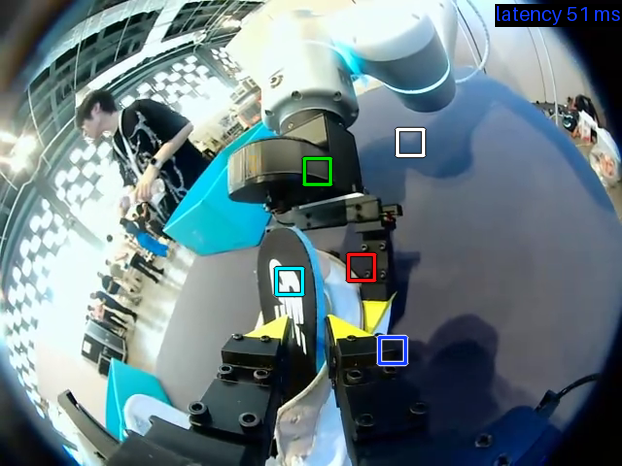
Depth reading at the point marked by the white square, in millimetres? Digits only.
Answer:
309
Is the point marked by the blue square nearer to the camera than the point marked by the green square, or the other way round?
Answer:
point marked by the blue square
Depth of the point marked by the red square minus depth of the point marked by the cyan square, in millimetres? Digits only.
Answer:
118
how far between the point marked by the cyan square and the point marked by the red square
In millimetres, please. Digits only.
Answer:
139
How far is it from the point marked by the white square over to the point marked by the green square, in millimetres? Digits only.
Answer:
289
